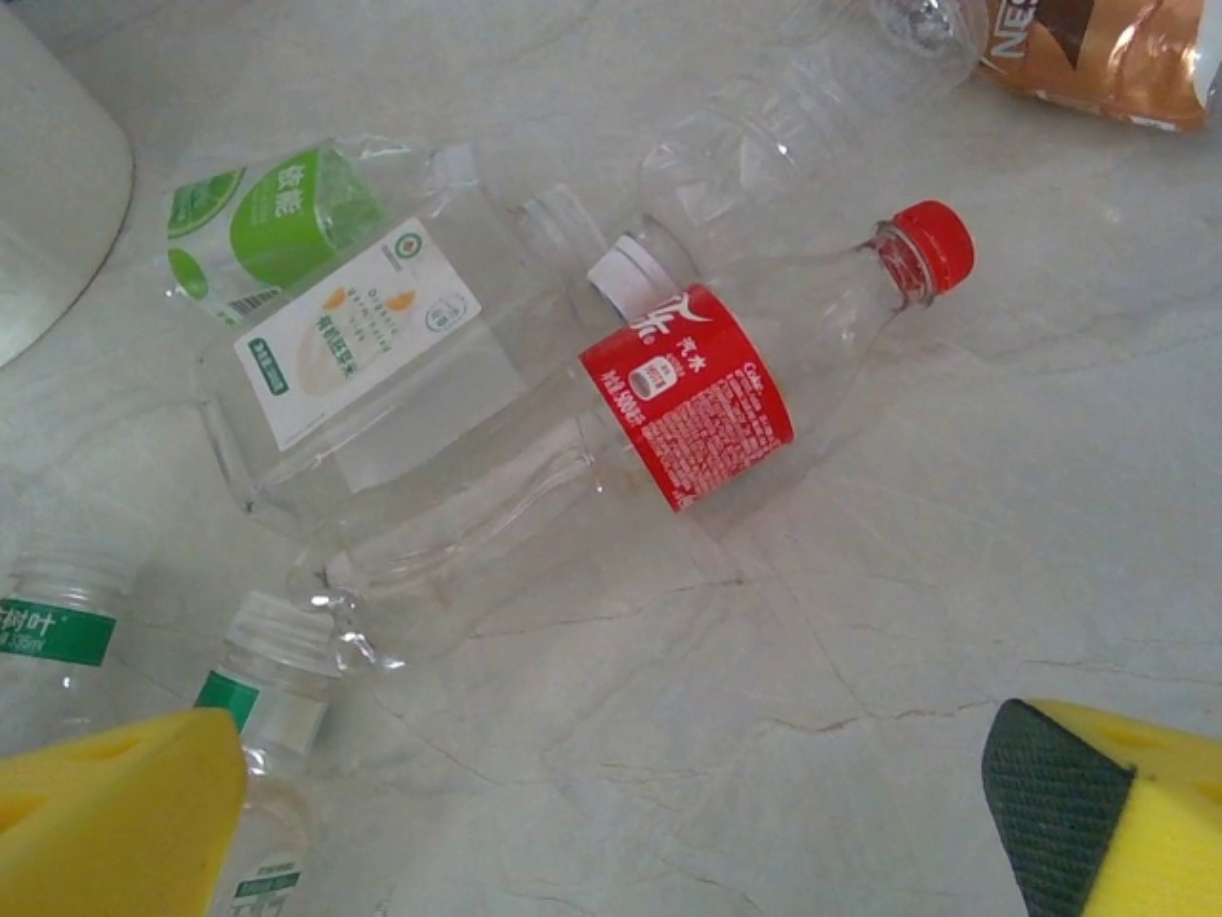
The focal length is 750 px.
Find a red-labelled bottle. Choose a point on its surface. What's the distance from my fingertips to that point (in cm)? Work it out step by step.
Where the fingertips would meet: pixel (614, 744), depth ≈ 9.3 cm
Red-labelled bottle: pixel (688, 392), depth ≈ 22.1 cm
Ahead = object depth - fingertip depth = 22.1 - 9.3 = 12.8 cm
Right of the fingertips ≈ 2.4 cm
Down from the fingertips ≈ -5.5 cm
Total distance = sqrt(ahead^2 + right^2 + down^2) = sqrt(12.8^2 + 2.4^2 + (-5.5)^2) = 14.1 cm
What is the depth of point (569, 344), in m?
0.287
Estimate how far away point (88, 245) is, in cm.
40.6
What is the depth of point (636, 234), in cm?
27.8
